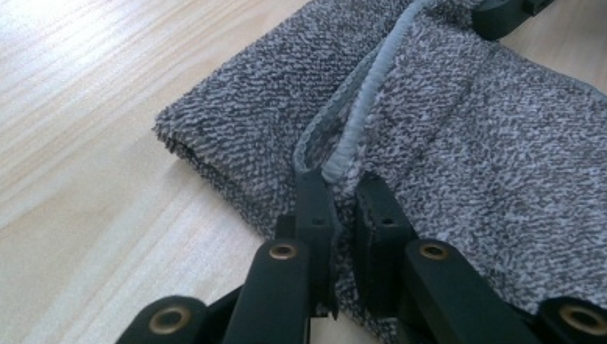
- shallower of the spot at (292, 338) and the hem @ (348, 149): spot at (292, 338)
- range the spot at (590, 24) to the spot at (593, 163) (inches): 5.0
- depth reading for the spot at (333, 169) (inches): 3.8
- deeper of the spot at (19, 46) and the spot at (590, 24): spot at (590, 24)
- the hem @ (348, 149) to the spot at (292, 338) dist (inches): 2.3
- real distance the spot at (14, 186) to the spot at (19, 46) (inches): 2.6
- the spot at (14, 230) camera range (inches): 4.2
